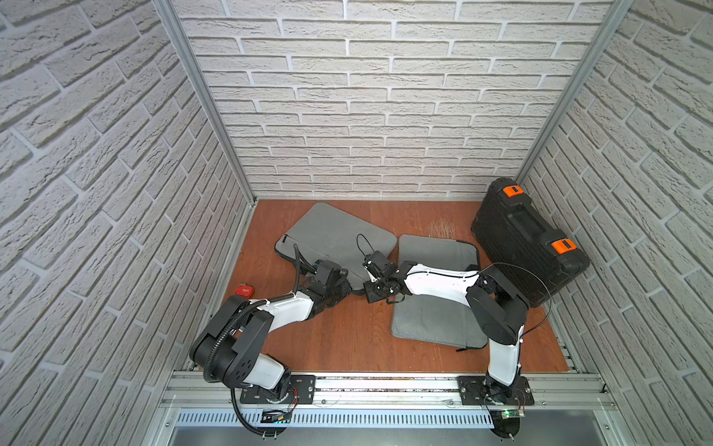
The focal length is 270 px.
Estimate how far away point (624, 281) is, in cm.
70.1
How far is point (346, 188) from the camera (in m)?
1.24
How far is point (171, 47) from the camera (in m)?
0.76
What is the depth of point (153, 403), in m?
0.71
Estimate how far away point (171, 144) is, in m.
0.75
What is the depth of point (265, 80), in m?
0.87
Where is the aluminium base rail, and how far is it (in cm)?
(336, 390), 76.5 cm
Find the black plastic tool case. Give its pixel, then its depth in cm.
(510, 230), 87.7 cm
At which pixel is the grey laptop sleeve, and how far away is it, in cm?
(450, 323), 84.6 cm
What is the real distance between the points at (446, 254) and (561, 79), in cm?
68.0
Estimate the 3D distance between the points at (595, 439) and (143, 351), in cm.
119.7
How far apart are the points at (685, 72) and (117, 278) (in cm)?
129.4
